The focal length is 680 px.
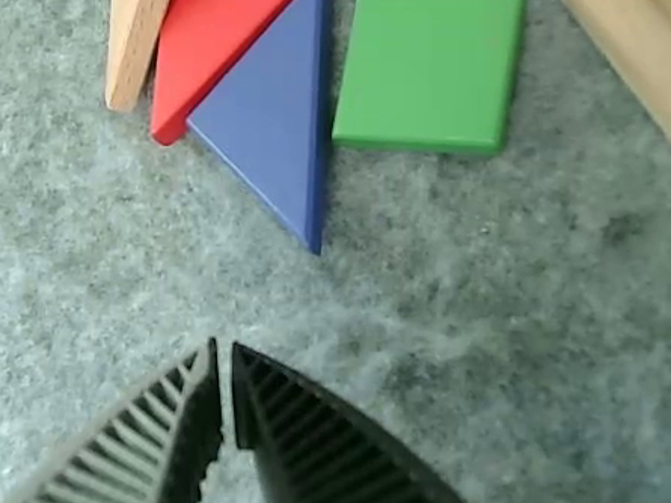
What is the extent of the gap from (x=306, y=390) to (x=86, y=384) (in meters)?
0.08

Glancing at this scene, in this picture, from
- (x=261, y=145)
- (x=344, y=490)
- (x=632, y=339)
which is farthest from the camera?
(x=261, y=145)

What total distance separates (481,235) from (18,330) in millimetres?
119

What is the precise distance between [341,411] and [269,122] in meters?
0.07

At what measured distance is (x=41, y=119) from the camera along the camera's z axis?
183mm

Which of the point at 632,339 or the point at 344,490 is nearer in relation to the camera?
the point at 344,490

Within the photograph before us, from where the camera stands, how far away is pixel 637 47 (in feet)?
0.44

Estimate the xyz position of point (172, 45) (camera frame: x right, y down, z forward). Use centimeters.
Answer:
(-4.0, -5.0, 16.4)

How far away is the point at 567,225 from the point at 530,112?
0.99 inches

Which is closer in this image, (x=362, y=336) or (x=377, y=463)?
(x=377, y=463)

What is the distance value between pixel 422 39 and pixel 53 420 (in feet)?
0.41

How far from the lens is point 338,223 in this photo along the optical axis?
0.15 metres

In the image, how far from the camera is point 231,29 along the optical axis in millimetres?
160

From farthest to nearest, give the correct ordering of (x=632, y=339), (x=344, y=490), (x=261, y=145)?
(x=261, y=145)
(x=632, y=339)
(x=344, y=490)

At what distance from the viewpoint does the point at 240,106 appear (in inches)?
6.20

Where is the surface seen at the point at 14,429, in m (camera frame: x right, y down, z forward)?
(-0.082, 0.046, 0.168)

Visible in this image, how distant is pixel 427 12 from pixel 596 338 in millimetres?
74

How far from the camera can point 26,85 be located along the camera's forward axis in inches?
7.37

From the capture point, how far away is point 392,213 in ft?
0.49

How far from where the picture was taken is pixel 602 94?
0.14 m

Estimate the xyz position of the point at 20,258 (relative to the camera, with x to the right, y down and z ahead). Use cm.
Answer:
(-8.4, 0.2, 17.7)

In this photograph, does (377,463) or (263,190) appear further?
(263,190)

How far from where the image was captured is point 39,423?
0.17 m
